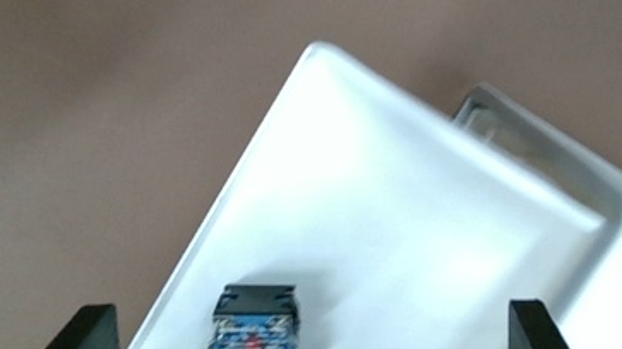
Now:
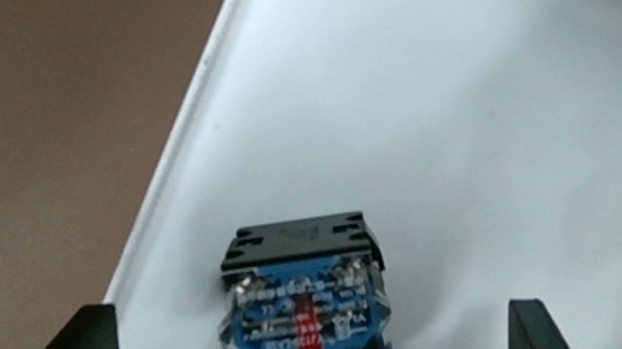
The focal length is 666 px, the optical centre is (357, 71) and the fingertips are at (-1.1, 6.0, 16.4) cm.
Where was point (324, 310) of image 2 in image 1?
[262, 342]
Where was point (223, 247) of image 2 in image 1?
[216, 296]
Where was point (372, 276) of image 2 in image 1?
[290, 327]
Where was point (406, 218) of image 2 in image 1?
[318, 294]
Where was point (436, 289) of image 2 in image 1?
[327, 335]
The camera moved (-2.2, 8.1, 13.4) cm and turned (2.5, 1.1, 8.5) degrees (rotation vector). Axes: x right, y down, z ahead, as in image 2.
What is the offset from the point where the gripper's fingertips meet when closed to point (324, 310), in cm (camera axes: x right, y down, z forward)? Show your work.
Same point in image 1: (262, 342)
Lens distortion: small
Without the rotation = (262, 342) rotated by (-2.5, -1.1, -8.5) degrees = (291, 389)
Parallax in y = 389 − 310 = 79 px
Pixels from centre = 389 − 71 = 318 px
Depth = (focal length × move down − pixels from centre × move ahead) / parallax = (666 × 8.1 − 318 × 13.4) / 79 = (5394.6 − 4261.2) / 79 = 1133.4 / 79 = 14.3 cm
Right of the camera = (x − centre x) × depth / focal length = (324 − 357) × 14.3 / 666 = -0.7 cm
Down from the camera = (y − centre y) × depth / focal length = (310 − 71) × 14.3 / 666 = 5.1 cm
From the fingertips = (right, down, depth) − fingertips = (-0.7, 5.1, 14.3) − (-1.1, 6.0, 16.4) = (0.4, -0.9, -2.1) cm
Between the fingers? maybe
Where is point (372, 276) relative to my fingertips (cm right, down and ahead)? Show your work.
Same point in image 1: (290, 327)
Lens distortion: small
Without the rotation = (290, 327) rotated by (-2.5, -1.1, -8.5) degrees = (317, 370)
Parallax in y = 370 − 276 = 94 px
Pixels from centre = 370 − 71 = 299 px
Depth = (focal length × move down − pixels from centre × move ahead) / parallax = (666 × 8.1 − 299 × 13.4) / 94 = (5394.6 − 4006.6) / 94 = 1388 / 94 = 14.8 cm
Right of the camera = (x − centre x) × depth / focal length = (372 − 357) × 14.8 / 666 = 0.3 cm
Down from the camera = (y − centre y) × depth / focal length = (276 − 71) × 14.8 / 666 = 4.6 cm
From the fingertips = (right, down, depth) − fingertips = (0.3, 4.6, 14.8) − (-1.1, 6.0, 16.4) = (1.4, -1.4, -1.6) cm
Between the fingers? maybe
